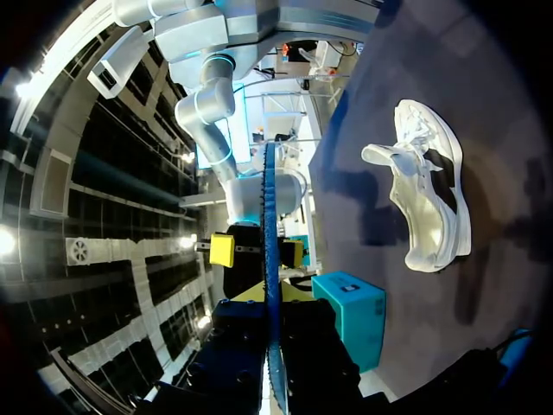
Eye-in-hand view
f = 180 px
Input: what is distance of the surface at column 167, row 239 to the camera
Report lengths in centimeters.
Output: Roughly 500 cm
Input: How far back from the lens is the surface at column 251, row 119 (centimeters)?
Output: Roughly 348 cm
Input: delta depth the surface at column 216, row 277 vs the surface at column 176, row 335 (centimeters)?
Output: Roughly 286 cm
